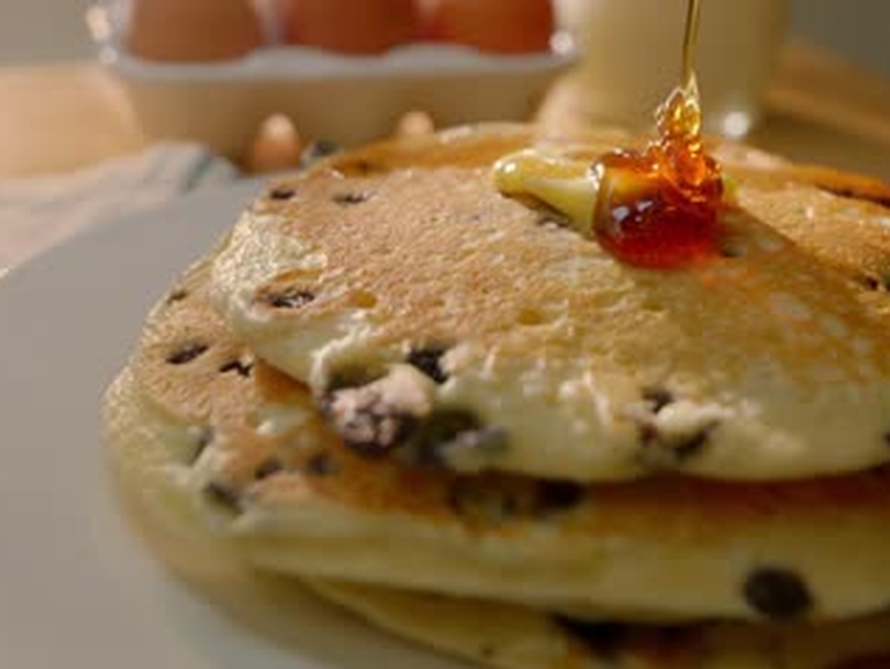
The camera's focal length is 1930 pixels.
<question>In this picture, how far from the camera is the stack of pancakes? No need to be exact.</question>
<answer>26 centimetres</answer>
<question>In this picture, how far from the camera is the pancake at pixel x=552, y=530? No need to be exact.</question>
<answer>25 centimetres</answer>
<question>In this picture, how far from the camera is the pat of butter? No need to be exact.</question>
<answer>31 centimetres</answer>
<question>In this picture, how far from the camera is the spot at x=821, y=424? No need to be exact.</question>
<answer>26 centimetres</answer>
